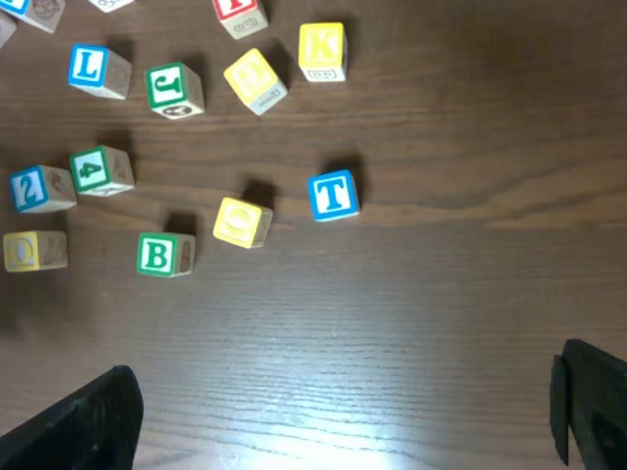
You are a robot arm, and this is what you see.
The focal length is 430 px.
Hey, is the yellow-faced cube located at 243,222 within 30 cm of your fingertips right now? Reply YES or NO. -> YES
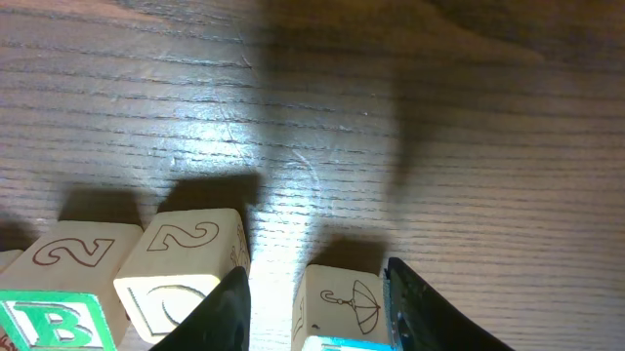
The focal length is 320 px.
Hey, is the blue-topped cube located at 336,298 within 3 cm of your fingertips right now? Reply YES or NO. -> YES
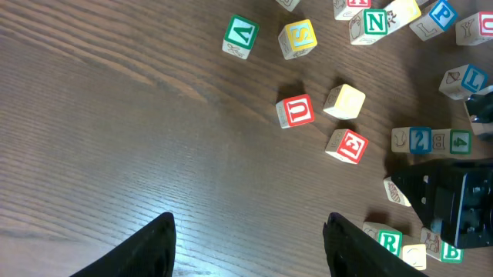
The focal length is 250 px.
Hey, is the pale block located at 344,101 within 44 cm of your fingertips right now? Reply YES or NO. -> YES
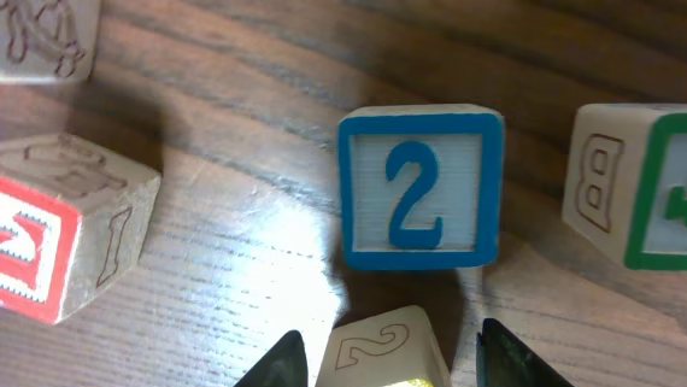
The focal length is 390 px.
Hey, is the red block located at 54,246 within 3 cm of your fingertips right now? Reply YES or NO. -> NO
